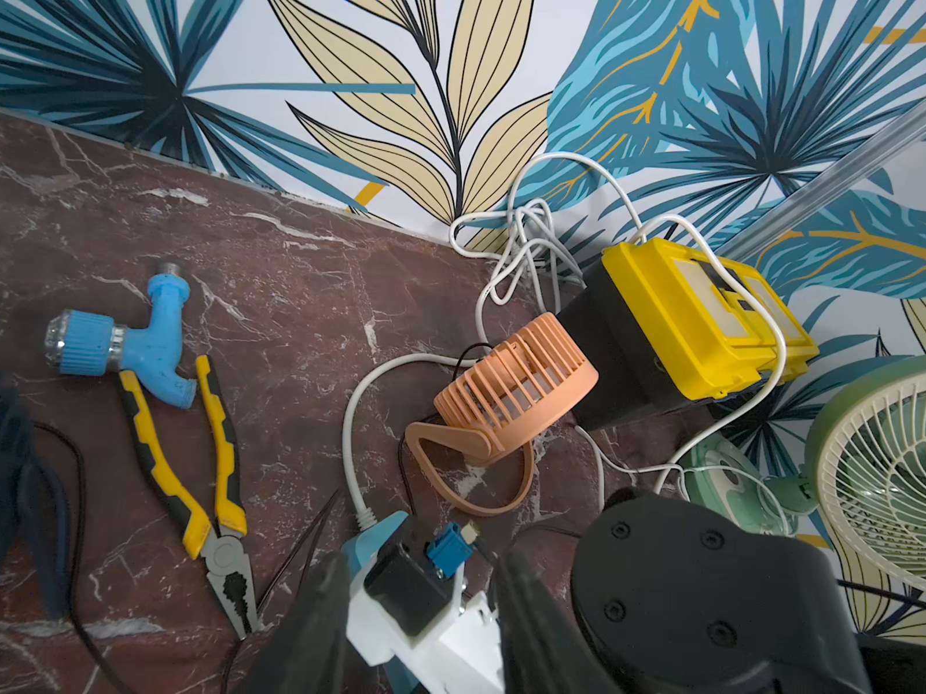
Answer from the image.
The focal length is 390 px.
Sideways distance, fingertips to the blue tap fitting at (x=88, y=345) (centimeters)? No need to be exact. Use a full sentence. Compared with the fingertips, the blue tap fitting at (x=88, y=345) sits off to the side by 20 centimeters to the left.
I need the approach-axis distance from the fingertips to the blue tap fitting at (x=88, y=345). I need it in centimeters. No need to be exact. Use a full sentence. The fingertips would come level with the blue tap fitting at (x=88, y=345) after a forward move of 15 centimeters.
